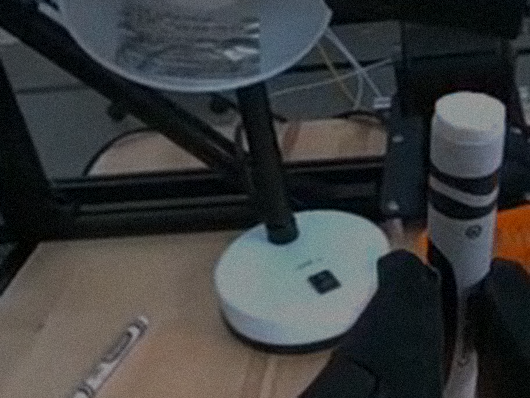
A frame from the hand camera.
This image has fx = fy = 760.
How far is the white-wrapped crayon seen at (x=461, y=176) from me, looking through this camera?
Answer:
Approximately 0.093 m.
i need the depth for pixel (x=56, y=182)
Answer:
Approximately 0.718 m.
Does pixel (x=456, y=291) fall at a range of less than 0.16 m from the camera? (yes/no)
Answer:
Yes.
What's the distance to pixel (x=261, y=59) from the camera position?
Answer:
Approximately 0.424 m.
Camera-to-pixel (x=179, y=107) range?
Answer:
Approximately 0.601 m.
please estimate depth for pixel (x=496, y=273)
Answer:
Approximately 0.095 m.
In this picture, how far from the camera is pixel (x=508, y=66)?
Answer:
Approximately 0.519 m.
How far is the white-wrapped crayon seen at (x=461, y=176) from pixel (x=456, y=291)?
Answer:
Approximately 0.015 m.
